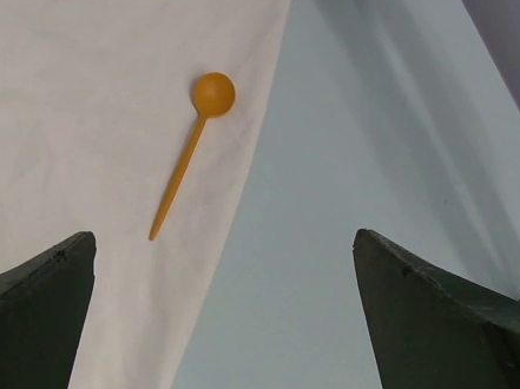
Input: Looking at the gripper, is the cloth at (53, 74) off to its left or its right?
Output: left
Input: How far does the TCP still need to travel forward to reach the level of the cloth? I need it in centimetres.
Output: 24.4
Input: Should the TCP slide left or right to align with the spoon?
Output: left
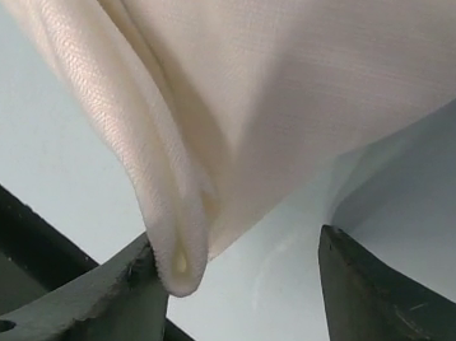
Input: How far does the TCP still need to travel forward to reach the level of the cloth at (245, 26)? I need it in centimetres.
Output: 2.5
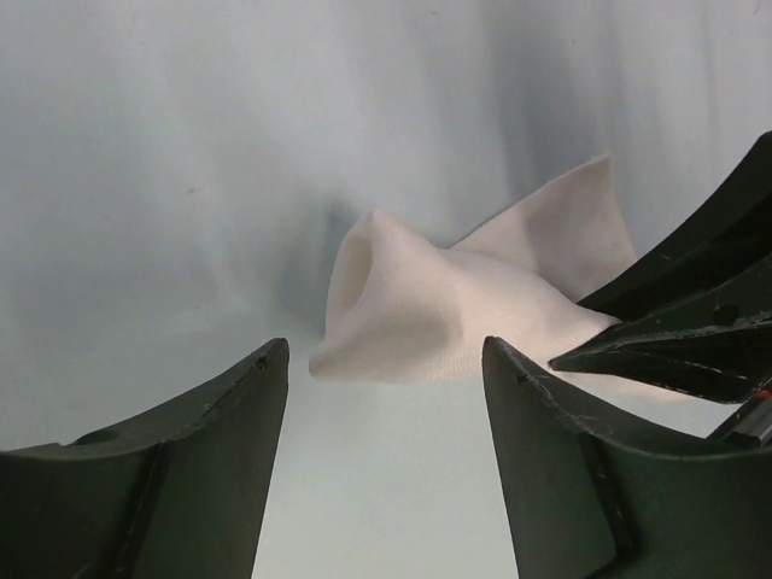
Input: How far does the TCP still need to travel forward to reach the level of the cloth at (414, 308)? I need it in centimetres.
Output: 2.2
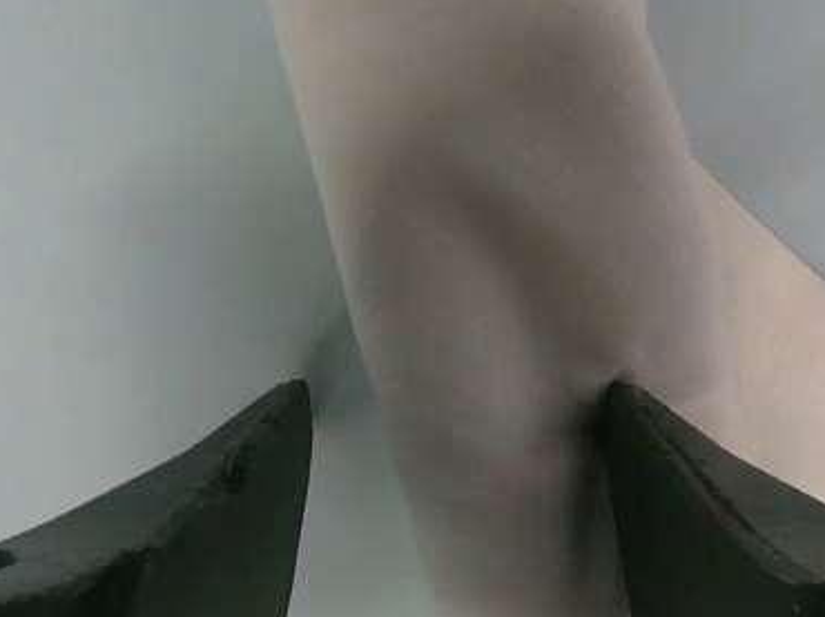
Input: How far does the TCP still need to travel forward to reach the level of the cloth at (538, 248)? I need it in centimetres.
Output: 0.7
